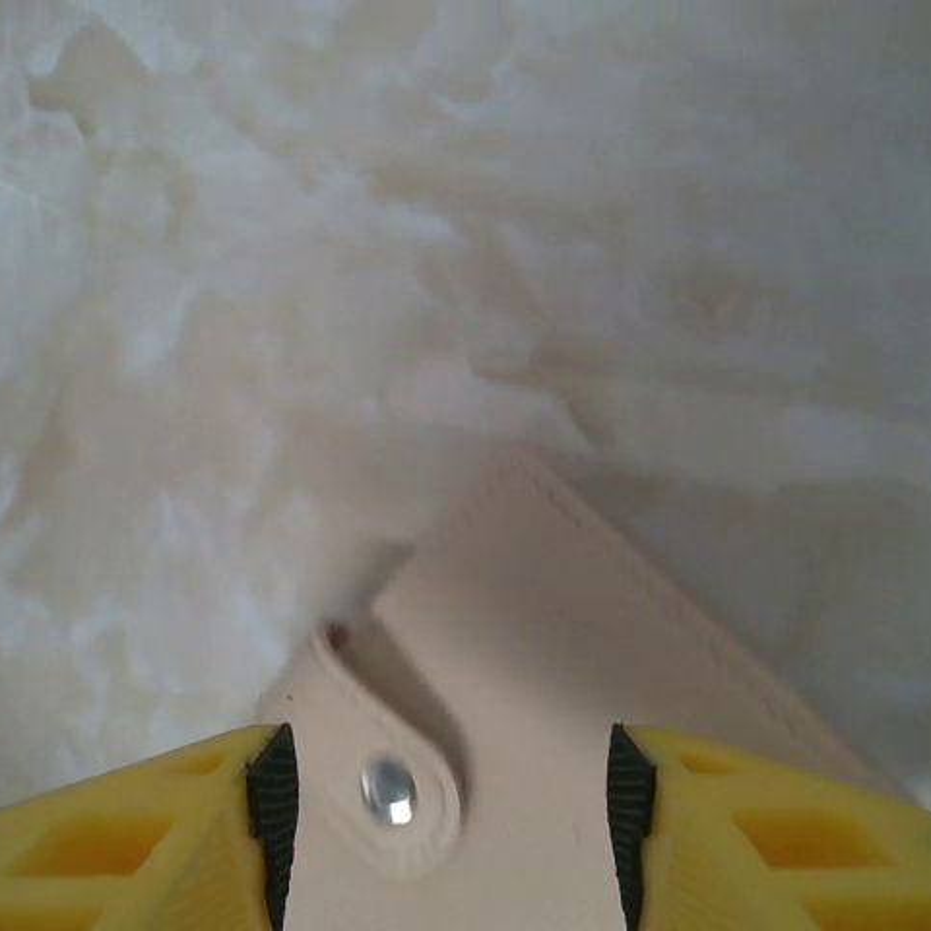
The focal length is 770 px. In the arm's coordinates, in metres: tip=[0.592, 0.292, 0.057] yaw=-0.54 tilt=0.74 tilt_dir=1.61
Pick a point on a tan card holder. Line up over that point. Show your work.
Tan card holder: at (604, 641)
Spot straight below the gripper: (537, 722)
Offset right in the image ≈ 0.010 m
Offset up in the image ≈ 0.012 m
Image right, in the arm's axes = (cos(yaw), sin(yaw)) = (cos(-0.54), sin(-0.54)) = (0.858, -0.514)
Image up, in the arm's axes = (-sin(yaw), cos(yaw)) = (0.514, 0.858)
Move = offset right * image right + offset up * image up = 0.010 * (0.858, -0.514) + 0.012 * (0.514, 0.858) = (0.015, 0.005) m
Goal = tip + move = (0.592, 0.292) + (0.015, 0.005) = (0.607, 0.297) m
Length of the move = sqrt(0.015^2 + 0.005^2) = 0.016 m
Lined up before the move (within 0.02 m)? 0.016 < 0.02, so yes
